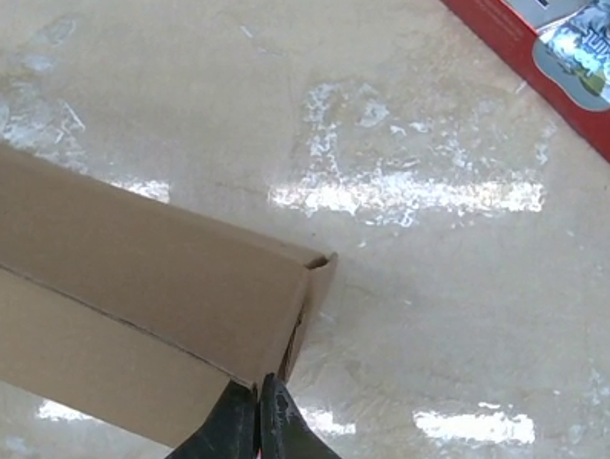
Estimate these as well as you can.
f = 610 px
**Question:** What side-to-side motion aligns the claw with the box at <552, 6>?
A) 0.140 m left
B) 0.140 m right
**Answer:** B

**Question:** How far ahead of the fingertips, in the direction they point, is the box at <552, 6>?
A) 0.063 m
B) 0.406 m
C) 0.117 m
D) 0.218 m
**Answer:** D

